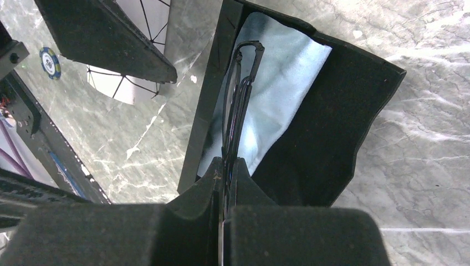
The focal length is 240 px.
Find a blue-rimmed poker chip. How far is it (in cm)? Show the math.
Pixel: (49, 60)
Endpoints: (45, 47), (55, 79)
Size in pixels = sqrt((55 - 45)^2 + (79 - 47)^2) = 34 px
True size: about 3.9 cm
Distance from the camera = focal length * true size / size in pixels = 240 * 3.9 / 34 = 27.5 cm
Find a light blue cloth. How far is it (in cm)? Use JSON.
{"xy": [294, 56], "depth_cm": 13.6}
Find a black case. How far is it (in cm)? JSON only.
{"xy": [304, 173], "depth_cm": 16.2}
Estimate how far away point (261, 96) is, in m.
0.153
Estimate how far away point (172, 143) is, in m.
0.236
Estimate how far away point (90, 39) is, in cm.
14.0
